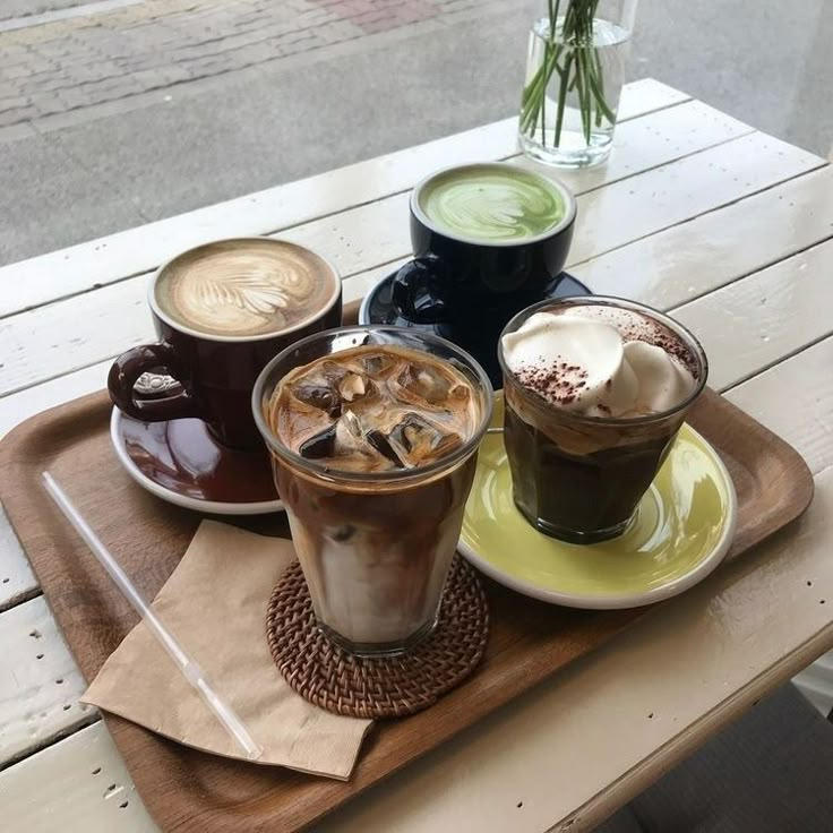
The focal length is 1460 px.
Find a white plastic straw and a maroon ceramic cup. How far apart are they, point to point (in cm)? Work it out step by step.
White plastic straw: pixel (154, 624), depth ~ 66.7 cm
Maroon ceramic cup: pixel (216, 351), depth ~ 69.9 cm
Gap in the image plane ~ 12.9 cm
Depth gap = 69.9 - 66.7 = 3.2 cm
Total distance = sqrt(gap in the image plane**2 + depth gap**2) = sqrt(12.9**2 + 3.2**2) = 13.3 cm
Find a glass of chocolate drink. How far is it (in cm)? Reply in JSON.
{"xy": [375, 472], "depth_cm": 59.0}
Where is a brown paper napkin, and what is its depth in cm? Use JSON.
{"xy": [226, 659], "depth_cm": 65.2}
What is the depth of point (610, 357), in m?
0.646
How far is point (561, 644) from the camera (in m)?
0.659
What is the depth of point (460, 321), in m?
0.821
